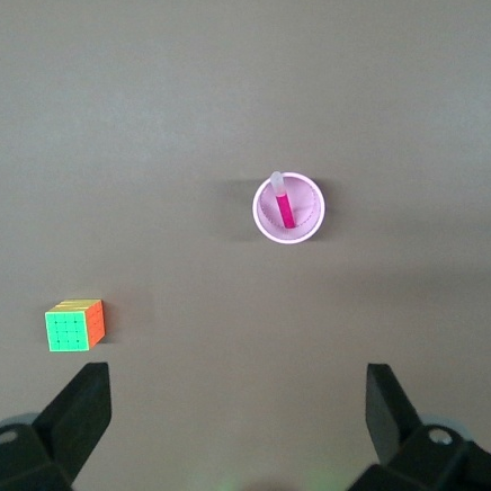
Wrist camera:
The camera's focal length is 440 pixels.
**Where does the pink marker near (278,181) sit, left or right, with respect to the gripper?**
right

**Along the direction of approach, how far does the pink marker near (278,181) lie ahead of the tips? I need it in centimetres. Just the number.**
37.3

**Would you say the end effector should go up or down, in its camera view, to point directly at the pink marker near (278,181)?**
up

